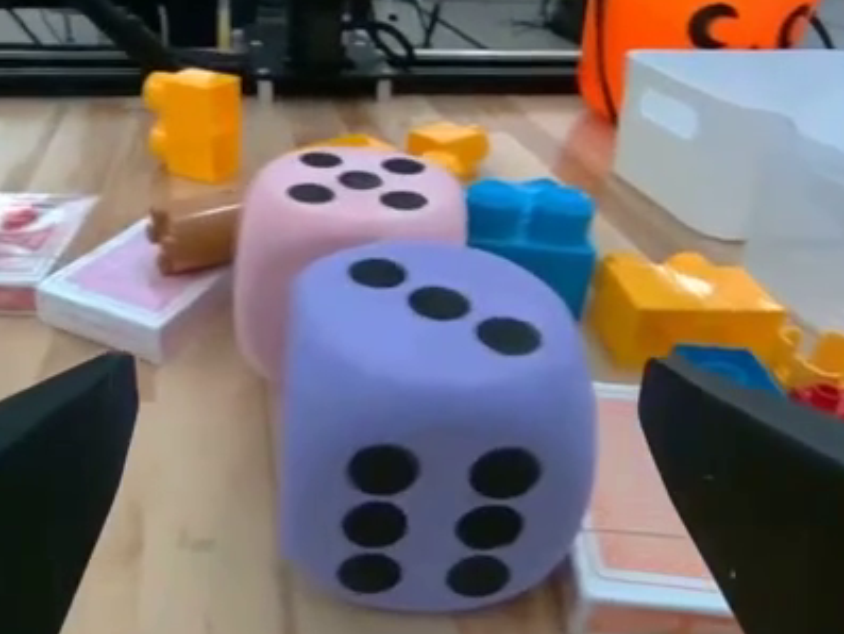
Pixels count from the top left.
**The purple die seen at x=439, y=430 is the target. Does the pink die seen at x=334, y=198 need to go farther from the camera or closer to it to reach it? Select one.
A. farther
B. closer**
B

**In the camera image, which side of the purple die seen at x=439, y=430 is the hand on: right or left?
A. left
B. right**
A

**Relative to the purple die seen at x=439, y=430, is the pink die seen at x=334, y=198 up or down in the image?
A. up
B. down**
A

